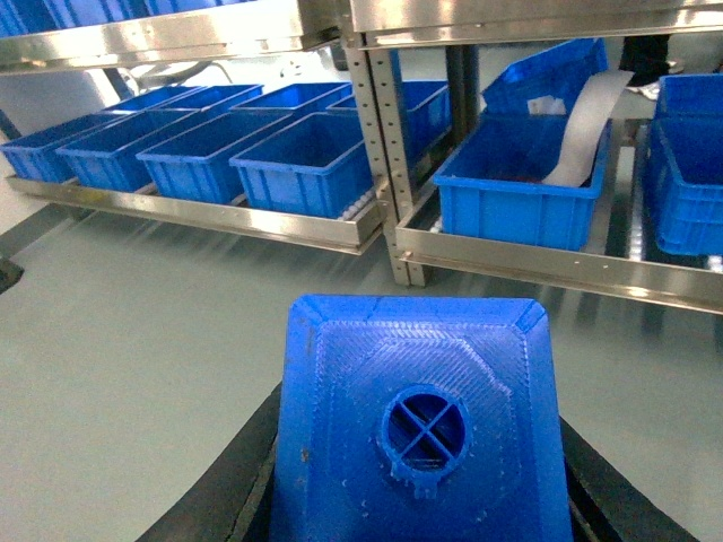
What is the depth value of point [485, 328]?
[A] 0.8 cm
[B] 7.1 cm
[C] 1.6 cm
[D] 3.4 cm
[B] 7.1 cm
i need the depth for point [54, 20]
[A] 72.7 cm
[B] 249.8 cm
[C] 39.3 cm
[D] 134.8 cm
[D] 134.8 cm
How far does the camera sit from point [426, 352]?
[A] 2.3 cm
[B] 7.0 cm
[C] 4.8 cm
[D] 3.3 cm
[B] 7.0 cm
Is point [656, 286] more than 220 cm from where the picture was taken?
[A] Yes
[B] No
[B] No
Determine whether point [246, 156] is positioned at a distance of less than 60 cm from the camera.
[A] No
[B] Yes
[A] No
